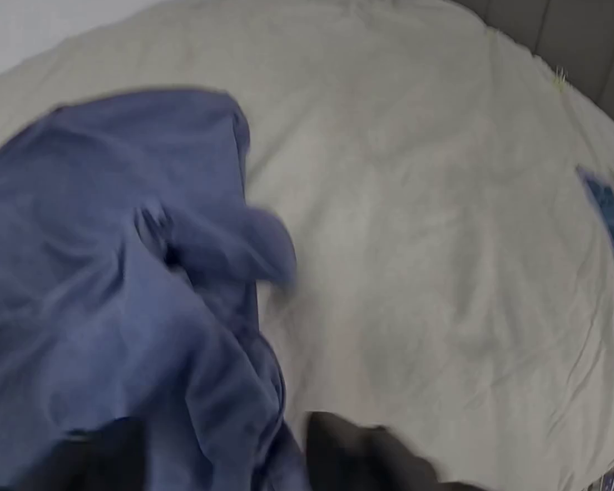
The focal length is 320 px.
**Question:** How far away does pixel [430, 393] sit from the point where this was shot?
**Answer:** Somewhere near 16.1 cm.

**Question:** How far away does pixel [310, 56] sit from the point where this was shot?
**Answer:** Somewhere near 37.2 cm.

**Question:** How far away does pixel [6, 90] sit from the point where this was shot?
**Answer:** Somewhere near 41.9 cm.

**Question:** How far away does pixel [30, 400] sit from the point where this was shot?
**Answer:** Somewhere near 14.5 cm.

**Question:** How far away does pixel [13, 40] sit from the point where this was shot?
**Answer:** Somewhere near 58.1 cm.

